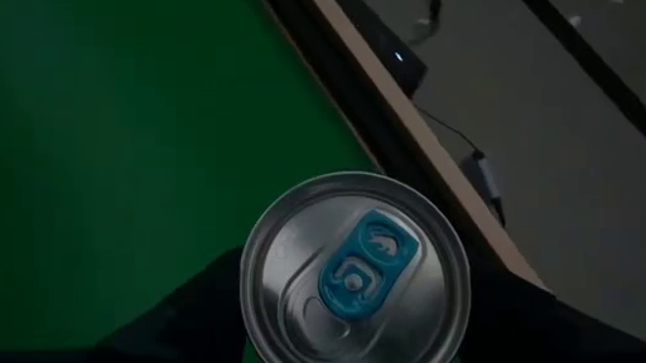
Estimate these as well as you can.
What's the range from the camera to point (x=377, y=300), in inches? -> About 3.4 inches
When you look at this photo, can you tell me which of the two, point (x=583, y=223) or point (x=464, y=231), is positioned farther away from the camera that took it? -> Point (x=583, y=223)
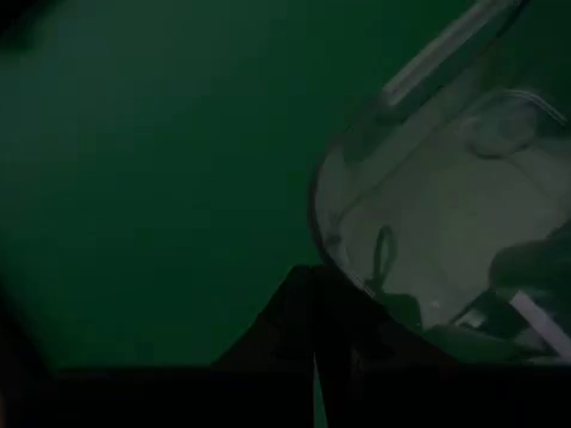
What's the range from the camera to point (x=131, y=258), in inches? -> About 8.7 inches
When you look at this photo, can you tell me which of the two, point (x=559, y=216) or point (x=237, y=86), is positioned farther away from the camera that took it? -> Point (x=237, y=86)
